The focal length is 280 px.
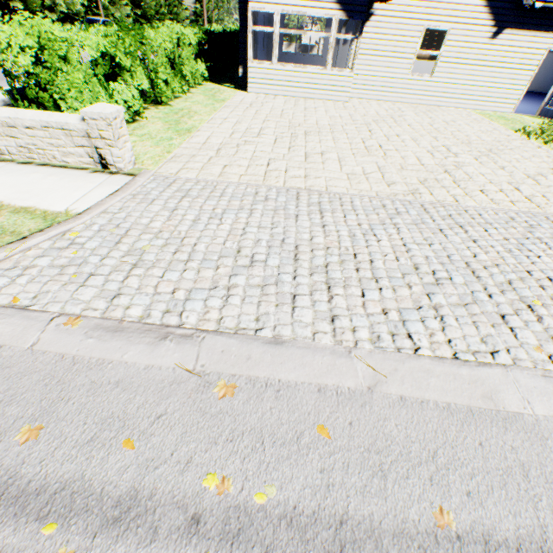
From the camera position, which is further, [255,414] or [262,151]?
[262,151]

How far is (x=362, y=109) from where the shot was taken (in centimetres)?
1061

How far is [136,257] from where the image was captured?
311 cm

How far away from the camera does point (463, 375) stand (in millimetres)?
2311

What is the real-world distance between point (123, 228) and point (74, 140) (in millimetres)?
2255

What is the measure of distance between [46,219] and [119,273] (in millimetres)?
1501

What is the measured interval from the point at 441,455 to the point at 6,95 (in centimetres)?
826

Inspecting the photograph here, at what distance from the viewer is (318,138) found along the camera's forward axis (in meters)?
7.27

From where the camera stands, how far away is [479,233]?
407cm

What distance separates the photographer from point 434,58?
37.0 feet

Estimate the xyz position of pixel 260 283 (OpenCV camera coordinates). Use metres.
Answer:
(-0.17, 0.08, 2.94)

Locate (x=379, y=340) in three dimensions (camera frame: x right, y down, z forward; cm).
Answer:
(94, 58, 252)

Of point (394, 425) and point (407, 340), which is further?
point (407, 340)

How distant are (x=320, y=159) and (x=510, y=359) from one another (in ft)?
16.5

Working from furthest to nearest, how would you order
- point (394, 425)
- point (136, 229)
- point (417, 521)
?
point (136, 229) > point (394, 425) > point (417, 521)

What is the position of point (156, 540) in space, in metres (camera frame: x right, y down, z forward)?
(-0.63, 1.40, 1.46)

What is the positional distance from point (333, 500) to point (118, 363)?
1.79 m

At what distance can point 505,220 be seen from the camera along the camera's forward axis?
4.49 m

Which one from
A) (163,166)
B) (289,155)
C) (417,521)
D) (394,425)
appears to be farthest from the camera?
(289,155)

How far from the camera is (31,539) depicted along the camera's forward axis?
1.43 meters

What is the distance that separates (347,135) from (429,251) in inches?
216

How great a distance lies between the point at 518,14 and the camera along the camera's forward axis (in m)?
10.1
